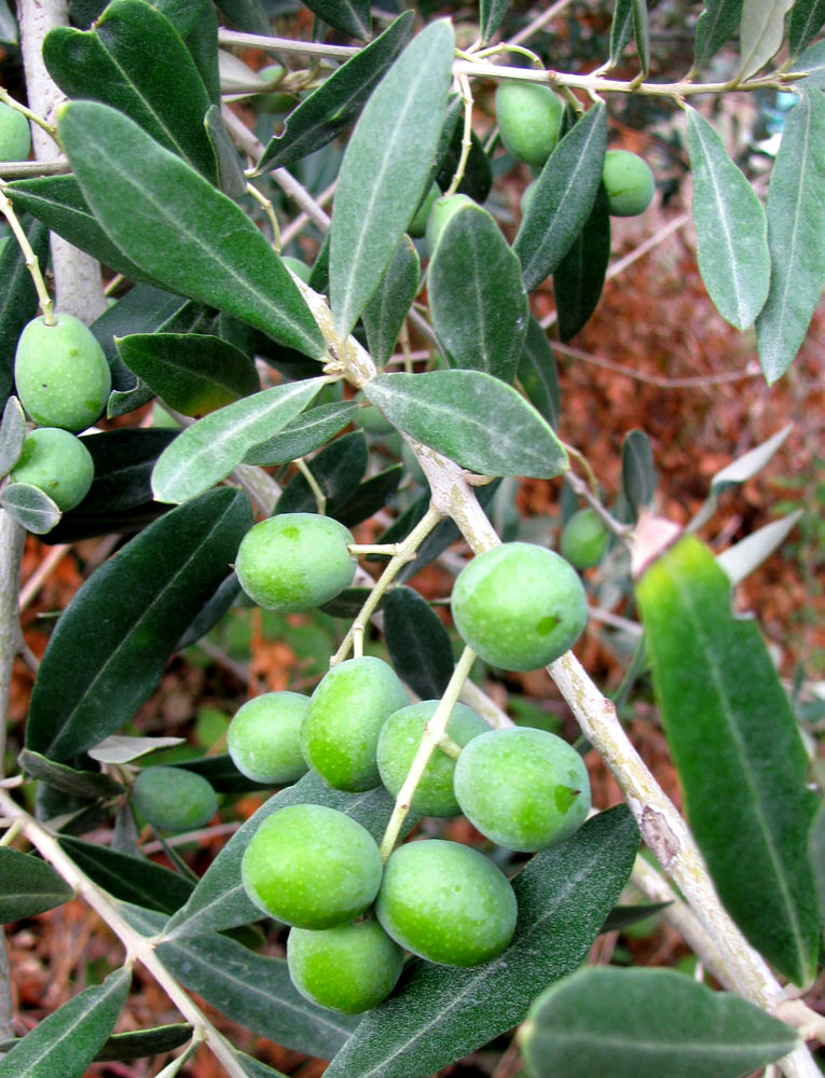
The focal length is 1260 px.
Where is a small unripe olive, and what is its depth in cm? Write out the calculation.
Pixel: (351, 721)
Opposite edges: (330, 785), (370, 655)
Apparent span = √((370 − 330)² + (785 − 655)²) = 136 px
Real span ≈ 2.1 cm
Depth = focal length × real span ÷ apparent span = 1260 × 2.1 ÷ 136 = 19.5 cm
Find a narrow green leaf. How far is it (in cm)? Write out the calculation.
Pixel: (387, 168)
Opposite edges: (338, 328), (439, 19)
Apparent span = √((439 − 338)² + (328 − 19)²) = 325 px
Real span ≈ 5.0 cm
Depth = focal length × real span ÷ apparent span = 1260 × 5.0 ÷ 325 = 19.4 cm
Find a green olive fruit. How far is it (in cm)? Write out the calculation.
Pixel: (312, 867)
Opposite edges: (244, 858), (380, 875)
Apparent span = √((380 − 244)² + (875 − 858)²) = 137 px
Real span ≈ 1.9 cm
Depth = focal length × real span ÷ apparent span = 1260 × 1.9 ÷ 137 = 17.5 cm
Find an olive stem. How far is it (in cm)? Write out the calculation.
Pixel: (426, 752)
Opposite edges: (381, 858), (469, 647)
Apparent span = √((469 − 381)² + (858 − 647)²) = 229 px
Real span ≈ 3.3 cm
Depth = focal length × real span ÷ apparent span = 1260 × 3.3 ÷ 229 = 18.2 cm
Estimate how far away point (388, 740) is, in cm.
18.6
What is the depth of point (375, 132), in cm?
19.4
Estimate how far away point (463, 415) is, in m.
0.19
